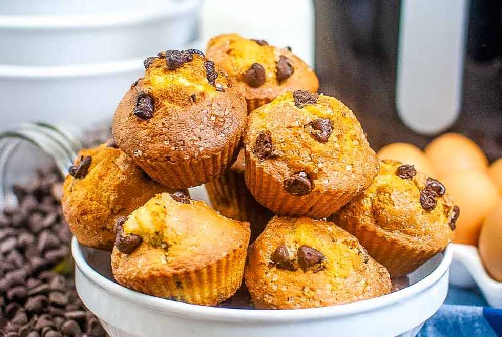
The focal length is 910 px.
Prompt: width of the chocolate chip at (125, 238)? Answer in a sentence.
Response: Edge to edge, the chocolate chip at (125, 238) spans 1.2 centimeters.

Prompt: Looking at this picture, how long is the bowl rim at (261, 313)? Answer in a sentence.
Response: Lengthwise, the bowl rim at (261, 313) comes in at around 15.1 centimeters.

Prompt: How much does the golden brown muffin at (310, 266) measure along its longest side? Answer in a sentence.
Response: From one end to the other, the golden brown muffin at (310, 266) is roughly 6.3 centimeters.

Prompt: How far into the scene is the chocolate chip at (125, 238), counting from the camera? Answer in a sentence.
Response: By my estimate, the chocolate chip at (125, 238) is 40.0 centimeters from the camera.

